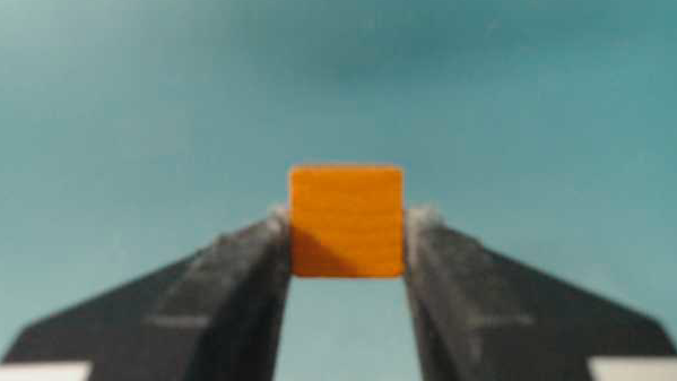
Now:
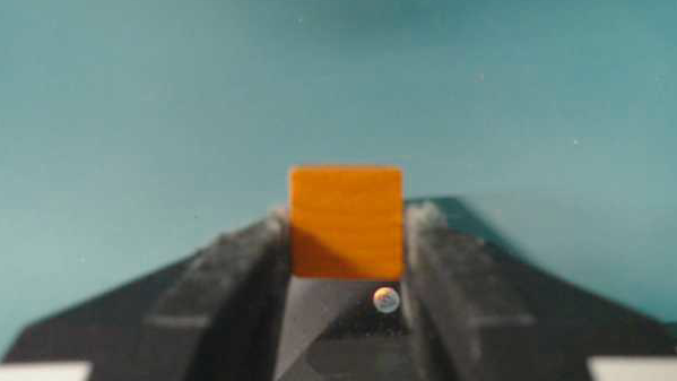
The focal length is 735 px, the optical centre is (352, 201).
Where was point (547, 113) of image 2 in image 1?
out of view
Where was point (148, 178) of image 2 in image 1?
out of view
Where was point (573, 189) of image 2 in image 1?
out of view
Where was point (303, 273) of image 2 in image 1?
on the gripper
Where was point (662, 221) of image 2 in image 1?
out of view
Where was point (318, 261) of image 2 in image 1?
moved
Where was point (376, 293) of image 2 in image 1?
out of view
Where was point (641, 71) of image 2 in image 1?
hidden
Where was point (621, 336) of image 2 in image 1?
on the gripper
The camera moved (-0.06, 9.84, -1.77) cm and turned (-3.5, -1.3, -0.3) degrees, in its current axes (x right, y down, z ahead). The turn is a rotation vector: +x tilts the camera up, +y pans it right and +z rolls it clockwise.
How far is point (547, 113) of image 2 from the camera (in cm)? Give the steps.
Match in image 1: out of view, so can't triangulate
Depth ≈ 30.8 cm
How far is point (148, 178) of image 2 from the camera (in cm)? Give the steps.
Match in image 1: out of view, so can't triangulate
Depth ≈ 31.5 cm
